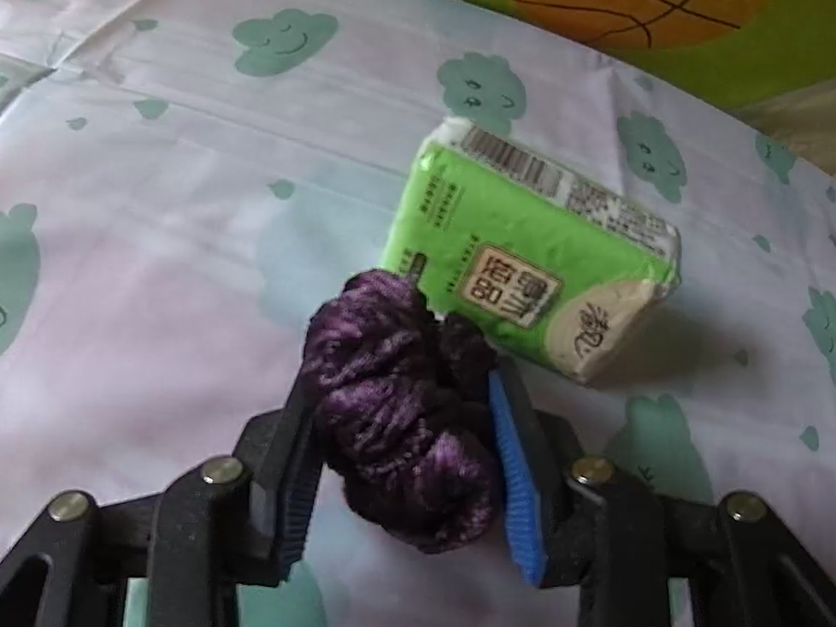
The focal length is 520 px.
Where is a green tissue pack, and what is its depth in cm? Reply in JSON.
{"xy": [530, 260], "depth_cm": 12.2}
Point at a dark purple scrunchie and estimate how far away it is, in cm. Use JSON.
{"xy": [402, 410], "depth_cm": 9.3}
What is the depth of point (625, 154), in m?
0.23
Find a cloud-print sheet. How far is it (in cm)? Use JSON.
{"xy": [81, 213], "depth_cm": 14.2}
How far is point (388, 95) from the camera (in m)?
0.22
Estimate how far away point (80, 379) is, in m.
0.11
